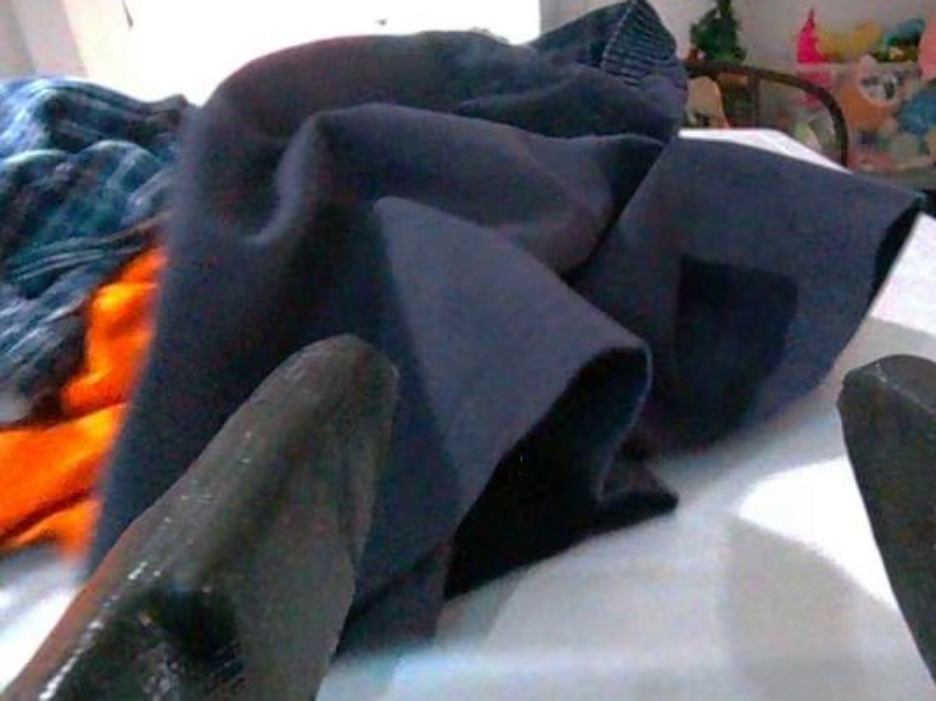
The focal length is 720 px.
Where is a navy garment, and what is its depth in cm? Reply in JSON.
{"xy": [535, 290], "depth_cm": 16.4}
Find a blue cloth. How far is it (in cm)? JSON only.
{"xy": [88, 153], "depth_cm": 28.3}
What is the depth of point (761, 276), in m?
0.24
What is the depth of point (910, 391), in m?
0.09
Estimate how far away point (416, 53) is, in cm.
28.8
